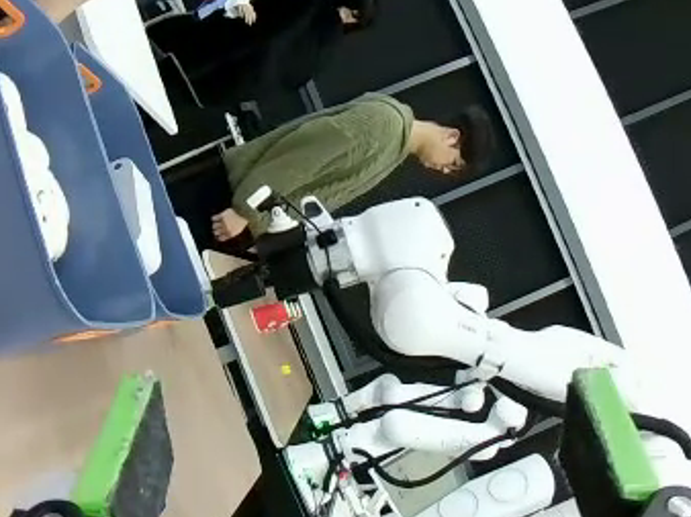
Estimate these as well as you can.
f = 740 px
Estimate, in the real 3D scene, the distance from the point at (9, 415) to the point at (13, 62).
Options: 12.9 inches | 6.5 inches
12.9 inches
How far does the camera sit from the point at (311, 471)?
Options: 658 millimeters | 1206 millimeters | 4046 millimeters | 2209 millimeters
2209 millimeters
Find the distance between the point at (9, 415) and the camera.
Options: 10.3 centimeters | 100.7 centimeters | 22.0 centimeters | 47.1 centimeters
47.1 centimeters
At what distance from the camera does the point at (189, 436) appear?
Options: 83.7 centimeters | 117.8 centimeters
83.7 centimeters
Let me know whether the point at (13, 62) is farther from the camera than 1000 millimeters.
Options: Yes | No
No
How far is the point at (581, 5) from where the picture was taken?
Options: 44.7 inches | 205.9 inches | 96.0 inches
205.9 inches
